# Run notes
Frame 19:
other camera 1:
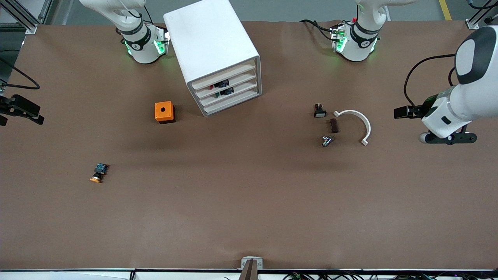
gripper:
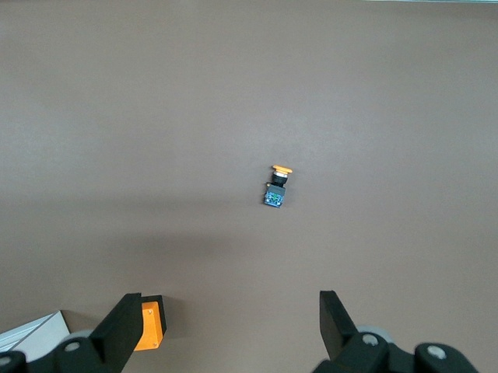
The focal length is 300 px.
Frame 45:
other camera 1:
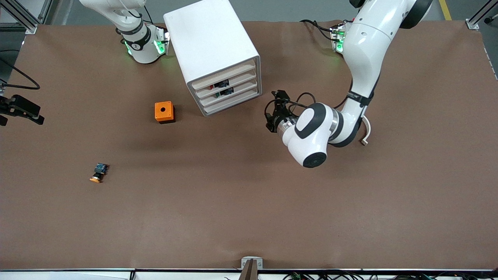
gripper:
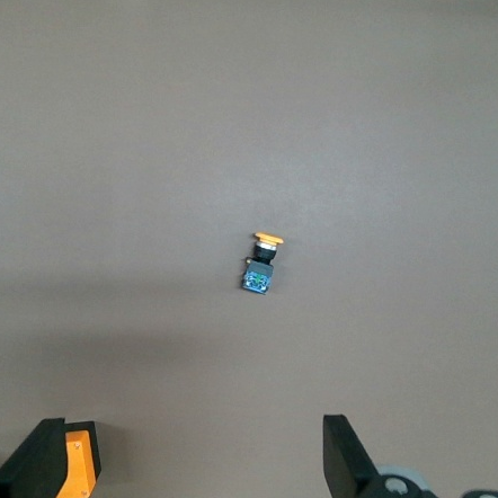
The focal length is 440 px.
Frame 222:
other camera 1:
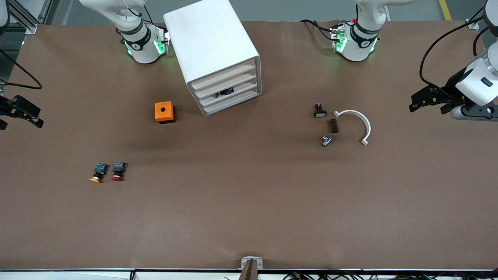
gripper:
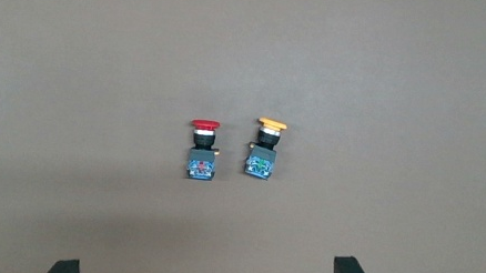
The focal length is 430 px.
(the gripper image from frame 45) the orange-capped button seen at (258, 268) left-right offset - 2.4 inches to the right
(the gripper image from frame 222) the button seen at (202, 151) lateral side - left
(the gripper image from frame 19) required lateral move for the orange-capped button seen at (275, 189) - right
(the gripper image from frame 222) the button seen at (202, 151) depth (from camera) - 22.2 inches
